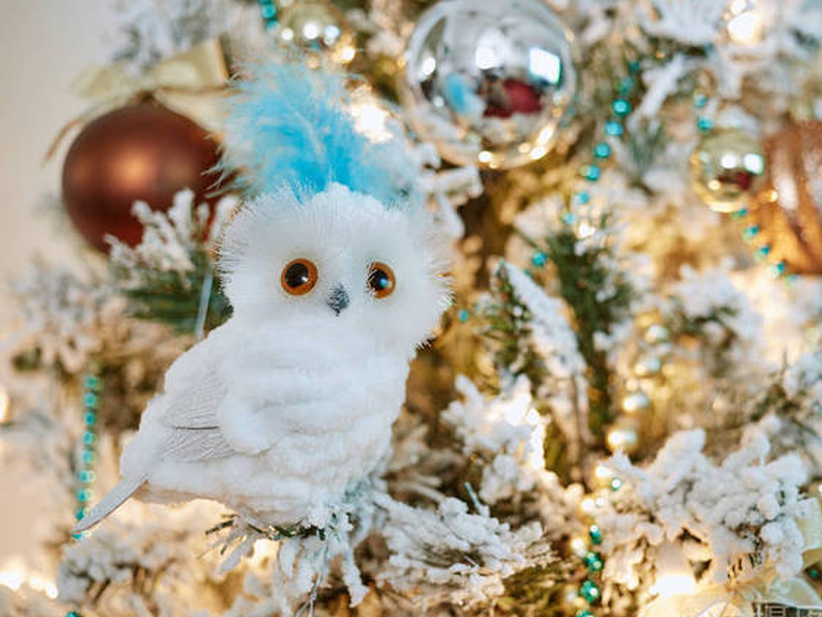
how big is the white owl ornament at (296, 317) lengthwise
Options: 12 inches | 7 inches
7 inches

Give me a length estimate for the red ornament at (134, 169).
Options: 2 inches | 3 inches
3 inches

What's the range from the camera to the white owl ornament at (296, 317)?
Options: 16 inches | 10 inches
16 inches

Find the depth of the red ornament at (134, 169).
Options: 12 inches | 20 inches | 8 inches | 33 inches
20 inches

